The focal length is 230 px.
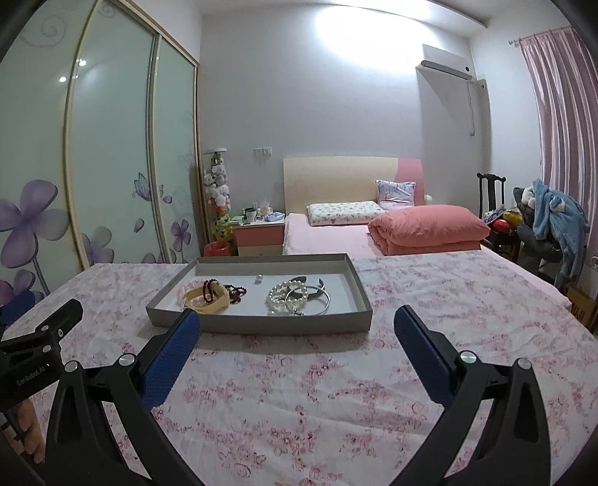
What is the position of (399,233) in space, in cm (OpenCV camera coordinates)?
(52.2, -4.7, 113.9)

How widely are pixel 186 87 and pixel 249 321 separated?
7.814 feet

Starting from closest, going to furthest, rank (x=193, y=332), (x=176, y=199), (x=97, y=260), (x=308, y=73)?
1. (x=193, y=332)
2. (x=97, y=260)
3. (x=176, y=199)
4. (x=308, y=73)

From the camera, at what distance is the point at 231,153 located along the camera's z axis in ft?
7.07

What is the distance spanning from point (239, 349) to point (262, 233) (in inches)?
71.51

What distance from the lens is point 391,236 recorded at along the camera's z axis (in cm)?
118.7

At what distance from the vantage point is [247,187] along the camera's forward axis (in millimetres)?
2258

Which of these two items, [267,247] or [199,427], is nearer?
[199,427]

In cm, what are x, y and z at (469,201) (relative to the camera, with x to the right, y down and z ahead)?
(210.7, -50.7, 229.8)

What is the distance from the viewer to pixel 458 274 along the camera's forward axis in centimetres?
39.8

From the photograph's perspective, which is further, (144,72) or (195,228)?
(195,228)

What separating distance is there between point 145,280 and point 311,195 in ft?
6.29

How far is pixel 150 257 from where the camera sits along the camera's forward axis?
1.38 m

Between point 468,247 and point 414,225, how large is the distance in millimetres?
400

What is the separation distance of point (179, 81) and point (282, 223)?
167.7cm

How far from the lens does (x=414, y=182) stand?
2.17 meters

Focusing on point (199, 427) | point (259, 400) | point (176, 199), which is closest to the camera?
point (199, 427)

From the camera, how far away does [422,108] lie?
2.01 metres

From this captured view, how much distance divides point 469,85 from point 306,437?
354.3 centimetres

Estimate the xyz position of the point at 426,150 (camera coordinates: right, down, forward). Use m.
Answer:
(1.396, -1.014, 2.146)

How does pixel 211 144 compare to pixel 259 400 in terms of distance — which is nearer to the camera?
pixel 259 400

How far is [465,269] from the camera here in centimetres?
41.6

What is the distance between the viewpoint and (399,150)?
7.079 ft
